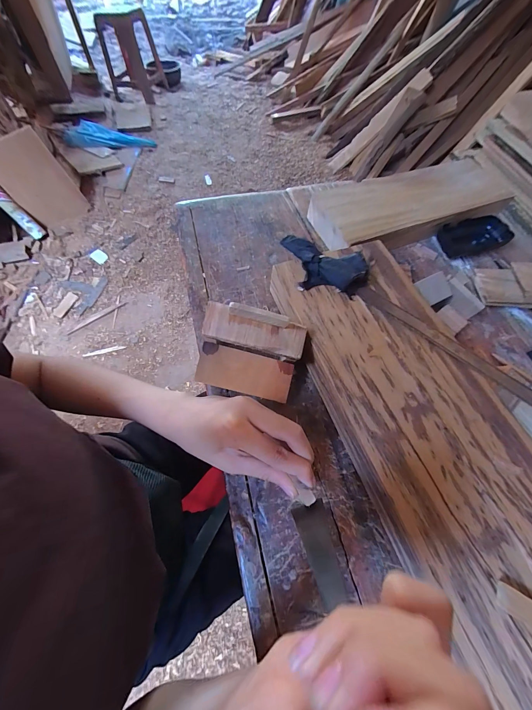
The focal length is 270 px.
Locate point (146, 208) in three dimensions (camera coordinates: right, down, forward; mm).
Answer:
(-709, -868, 1620)

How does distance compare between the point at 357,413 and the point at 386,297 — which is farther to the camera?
the point at 386,297

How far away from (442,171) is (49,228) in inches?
69.82

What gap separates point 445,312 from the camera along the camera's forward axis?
0.343 metres

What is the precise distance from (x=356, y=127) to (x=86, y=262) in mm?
1942

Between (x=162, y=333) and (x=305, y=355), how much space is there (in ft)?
3.692

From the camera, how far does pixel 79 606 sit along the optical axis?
18.3 cm

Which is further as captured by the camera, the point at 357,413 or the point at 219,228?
the point at 219,228

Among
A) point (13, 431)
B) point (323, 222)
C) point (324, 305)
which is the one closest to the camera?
point (13, 431)

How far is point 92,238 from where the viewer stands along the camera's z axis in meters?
1.461

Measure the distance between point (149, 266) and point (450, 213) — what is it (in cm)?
138.6

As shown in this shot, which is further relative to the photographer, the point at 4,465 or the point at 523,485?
the point at 523,485

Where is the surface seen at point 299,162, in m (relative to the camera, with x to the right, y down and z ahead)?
(0.243, -1.395, 1.981)

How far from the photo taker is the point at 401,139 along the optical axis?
1752 millimetres

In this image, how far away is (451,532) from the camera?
8.05 inches

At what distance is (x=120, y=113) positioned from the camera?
6.765ft

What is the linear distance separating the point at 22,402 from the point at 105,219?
64.55 inches

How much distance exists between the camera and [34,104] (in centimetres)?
165.2

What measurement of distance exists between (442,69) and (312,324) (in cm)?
234.2

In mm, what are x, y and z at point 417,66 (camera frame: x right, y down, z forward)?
(931, -1774, 1684)

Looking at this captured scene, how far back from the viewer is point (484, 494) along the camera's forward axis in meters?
0.217

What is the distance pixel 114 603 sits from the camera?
207 millimetres

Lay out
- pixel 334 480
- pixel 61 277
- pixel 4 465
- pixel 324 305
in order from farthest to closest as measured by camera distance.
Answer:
pixel 61 277
pixel 324 305
pixel 334 480
pixel 4 465
